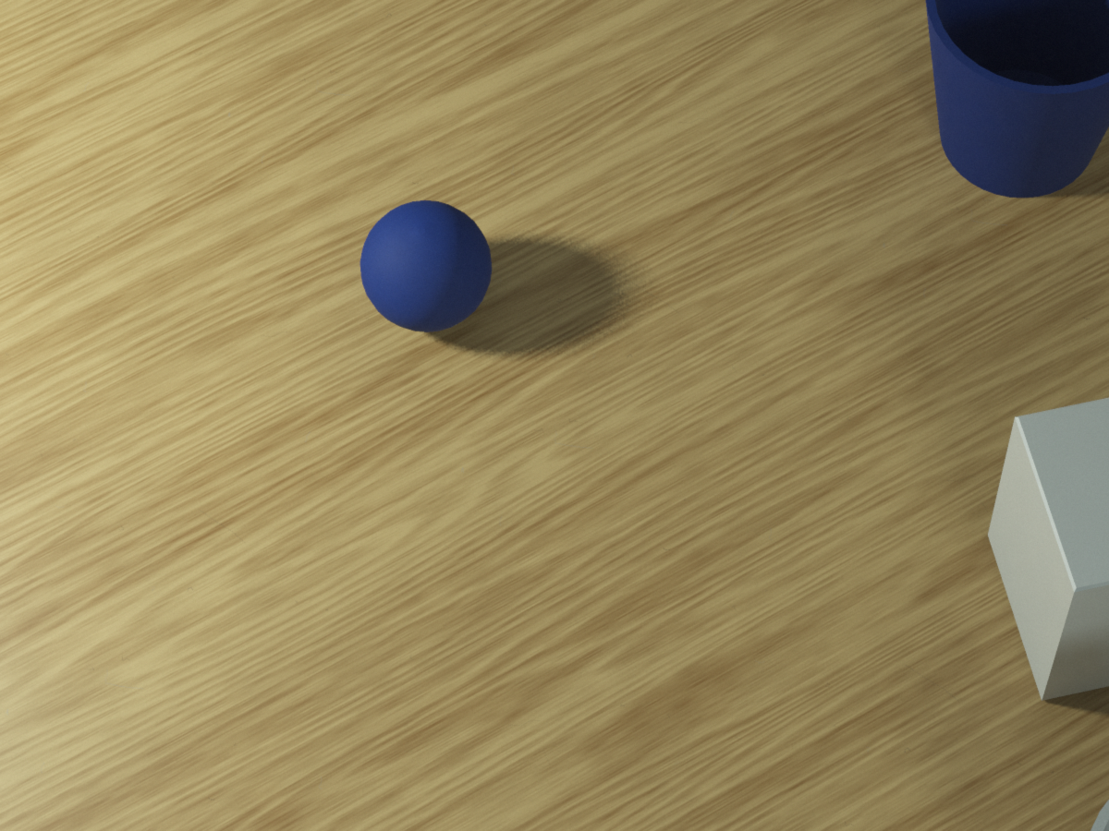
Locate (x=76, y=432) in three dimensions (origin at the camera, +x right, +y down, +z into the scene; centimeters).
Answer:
(-15.5, 0.6, 95.5)

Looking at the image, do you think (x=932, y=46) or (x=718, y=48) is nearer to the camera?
(x=932, y=46)

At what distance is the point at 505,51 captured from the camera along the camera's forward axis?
1024mm

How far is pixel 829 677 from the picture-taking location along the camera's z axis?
0.907 meters

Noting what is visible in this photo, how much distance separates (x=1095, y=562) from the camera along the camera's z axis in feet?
2.742

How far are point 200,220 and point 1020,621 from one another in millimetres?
306

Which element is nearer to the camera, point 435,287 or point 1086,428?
point 1086,428

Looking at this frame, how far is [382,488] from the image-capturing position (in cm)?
94.2

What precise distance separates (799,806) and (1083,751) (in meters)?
0.088

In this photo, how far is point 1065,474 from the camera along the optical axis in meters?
0.850

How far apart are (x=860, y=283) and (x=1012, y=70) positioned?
3.91 inches

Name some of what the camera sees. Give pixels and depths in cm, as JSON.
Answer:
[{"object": "ball", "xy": [425, 266], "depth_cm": 93.5}]

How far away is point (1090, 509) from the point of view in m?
0.844

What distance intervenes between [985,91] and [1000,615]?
165 mm

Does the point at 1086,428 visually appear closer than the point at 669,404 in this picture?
Yes

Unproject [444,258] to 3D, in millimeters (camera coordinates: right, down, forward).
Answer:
(-35, -50, 937)

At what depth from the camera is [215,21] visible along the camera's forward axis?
1.033 metres

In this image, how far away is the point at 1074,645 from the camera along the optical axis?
86.7cm
